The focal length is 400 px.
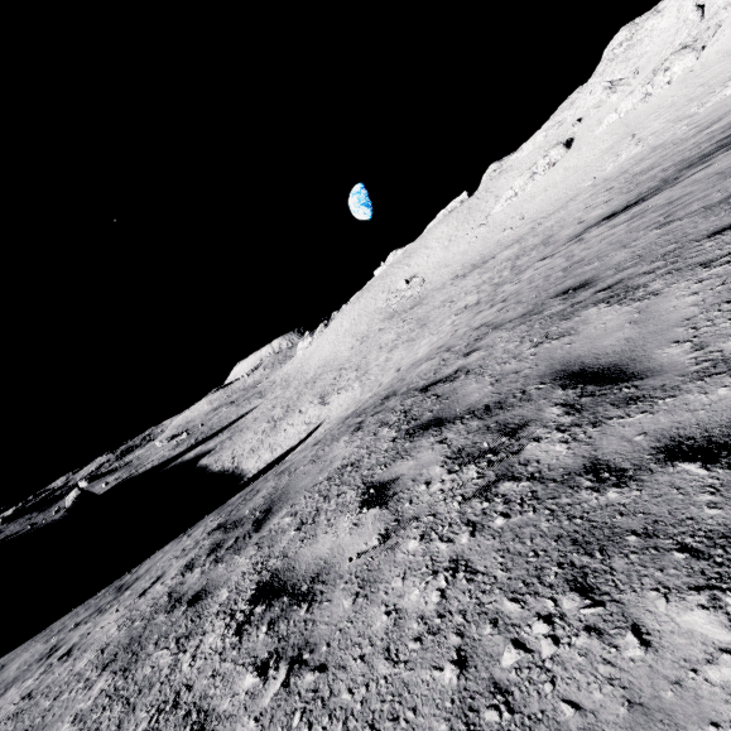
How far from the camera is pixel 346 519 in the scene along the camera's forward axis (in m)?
3.32

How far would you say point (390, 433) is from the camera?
506cm

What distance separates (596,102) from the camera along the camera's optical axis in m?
53.8

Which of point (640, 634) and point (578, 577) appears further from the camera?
point (578, 577)

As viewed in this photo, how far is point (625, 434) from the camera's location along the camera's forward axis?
211 centimetres

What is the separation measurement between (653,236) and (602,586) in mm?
7085

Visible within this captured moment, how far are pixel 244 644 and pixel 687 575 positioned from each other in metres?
2.35

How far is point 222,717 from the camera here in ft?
6.49

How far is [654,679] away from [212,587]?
12.4 ft

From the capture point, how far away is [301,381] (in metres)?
70.1

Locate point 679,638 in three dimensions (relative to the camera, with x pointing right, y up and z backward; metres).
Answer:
(0.87, -0.75, -1.12)

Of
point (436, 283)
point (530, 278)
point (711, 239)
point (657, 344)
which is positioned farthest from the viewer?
point (436, 283)

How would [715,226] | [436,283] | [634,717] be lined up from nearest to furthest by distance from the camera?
[634,717]
[715,226]
[436,283]

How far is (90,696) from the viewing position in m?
3.23

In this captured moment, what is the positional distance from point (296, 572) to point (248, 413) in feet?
259

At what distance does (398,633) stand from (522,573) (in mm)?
592

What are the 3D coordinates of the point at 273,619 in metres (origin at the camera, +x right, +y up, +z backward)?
(-0.56, -1.55, -2.55)

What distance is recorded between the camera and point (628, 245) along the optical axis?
7194mm

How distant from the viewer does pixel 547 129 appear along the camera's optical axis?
63866 millimetres

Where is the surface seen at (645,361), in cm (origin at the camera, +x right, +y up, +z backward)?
(192, 3, -273)

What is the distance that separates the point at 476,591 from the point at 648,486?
844 millimetres
